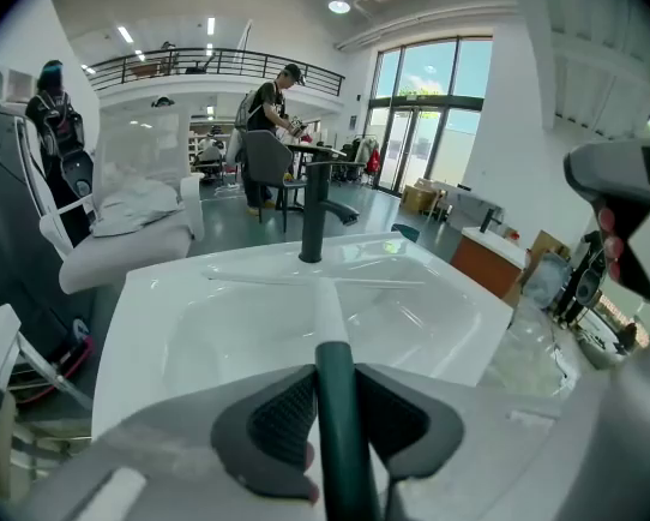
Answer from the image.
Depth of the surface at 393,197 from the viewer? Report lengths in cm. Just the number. 425.0
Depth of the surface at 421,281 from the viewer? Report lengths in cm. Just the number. 40.4
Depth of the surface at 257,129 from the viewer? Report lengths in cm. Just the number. 154.2
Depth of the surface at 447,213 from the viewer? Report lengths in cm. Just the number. 319.3
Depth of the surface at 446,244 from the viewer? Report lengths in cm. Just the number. 221.0
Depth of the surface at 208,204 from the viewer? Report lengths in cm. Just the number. 217.4
